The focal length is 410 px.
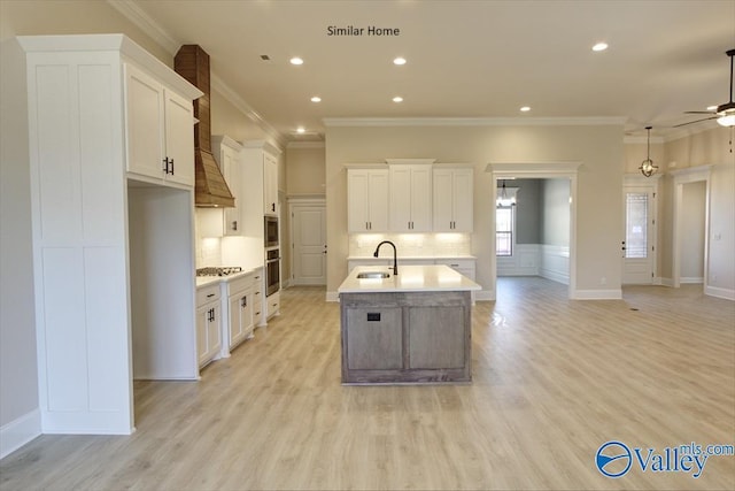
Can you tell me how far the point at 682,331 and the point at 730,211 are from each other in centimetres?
404

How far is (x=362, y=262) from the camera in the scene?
7.48 metres

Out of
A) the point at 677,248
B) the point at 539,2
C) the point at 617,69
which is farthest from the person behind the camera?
the point at 677,248

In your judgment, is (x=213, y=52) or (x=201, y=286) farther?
(x=213, y=52)

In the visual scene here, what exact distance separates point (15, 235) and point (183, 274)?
1.33 meters

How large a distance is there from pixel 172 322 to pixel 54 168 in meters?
1.67

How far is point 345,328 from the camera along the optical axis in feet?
12.2

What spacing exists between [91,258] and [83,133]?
0.86 m

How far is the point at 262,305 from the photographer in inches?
237

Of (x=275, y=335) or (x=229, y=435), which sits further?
(x=275, y=335)

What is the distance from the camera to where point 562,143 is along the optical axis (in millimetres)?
7910

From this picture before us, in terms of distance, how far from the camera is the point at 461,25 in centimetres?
420

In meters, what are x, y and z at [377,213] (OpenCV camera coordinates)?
(0.18, -0.60, 7.61)

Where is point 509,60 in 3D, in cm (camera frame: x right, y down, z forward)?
(177, -231, 511)

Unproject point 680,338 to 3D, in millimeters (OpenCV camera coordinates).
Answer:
(3968, 1179, 5195)

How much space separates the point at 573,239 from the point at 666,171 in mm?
3705

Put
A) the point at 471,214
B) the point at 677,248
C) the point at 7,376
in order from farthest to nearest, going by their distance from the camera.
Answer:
the point at 677,248
the point at 471,214
the point at 7,376

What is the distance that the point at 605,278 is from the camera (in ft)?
26.2

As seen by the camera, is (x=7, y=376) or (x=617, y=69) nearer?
(x=7, y=376)

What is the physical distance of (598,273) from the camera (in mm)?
7980

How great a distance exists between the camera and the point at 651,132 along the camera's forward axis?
30.2ft

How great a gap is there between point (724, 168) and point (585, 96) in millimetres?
3937

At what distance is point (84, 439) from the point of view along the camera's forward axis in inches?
111
